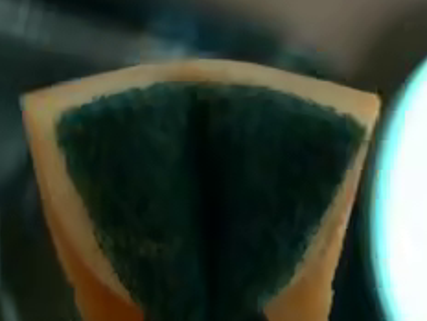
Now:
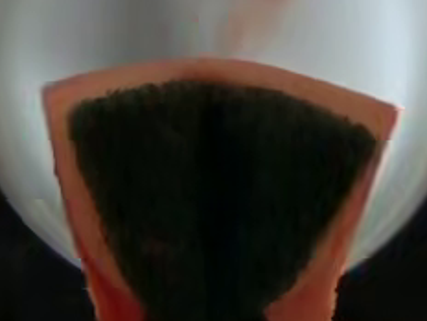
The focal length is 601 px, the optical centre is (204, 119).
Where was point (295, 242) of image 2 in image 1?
on the gripper
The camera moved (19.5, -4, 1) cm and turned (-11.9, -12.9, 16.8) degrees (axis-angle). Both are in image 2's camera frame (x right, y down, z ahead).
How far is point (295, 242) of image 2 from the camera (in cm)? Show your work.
Match in image 1: it moves with the camera, so can't triangulate
Depth ~ 9.1 cm
